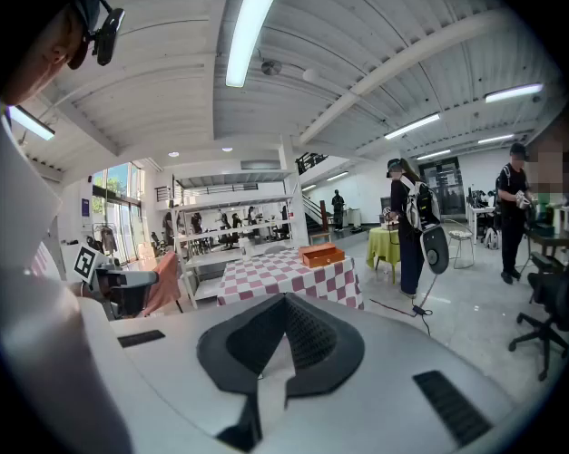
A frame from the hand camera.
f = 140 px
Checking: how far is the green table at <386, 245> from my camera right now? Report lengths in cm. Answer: roughly 151.5 cm
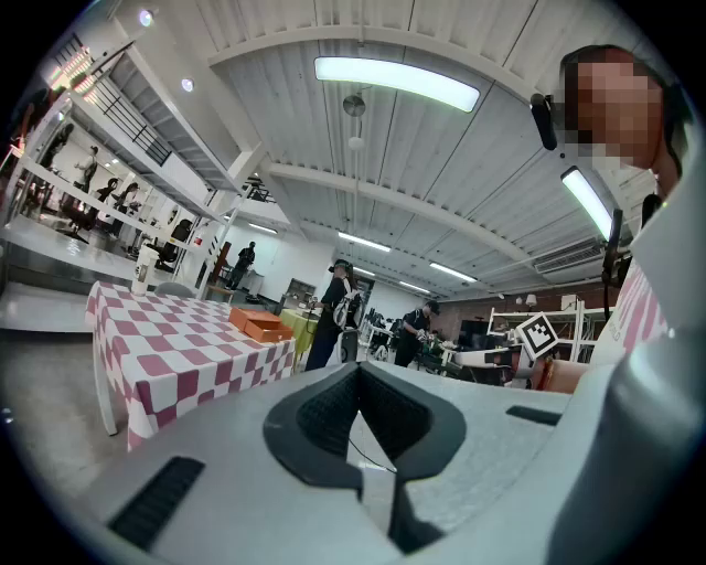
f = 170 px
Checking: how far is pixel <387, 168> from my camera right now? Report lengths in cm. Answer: roughly 200.8 cm
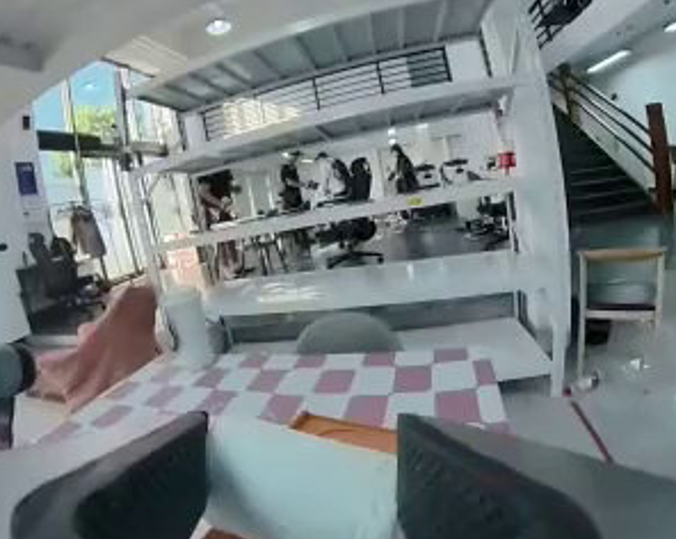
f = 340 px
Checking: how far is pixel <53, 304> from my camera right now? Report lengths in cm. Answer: roughly 374.0 cm
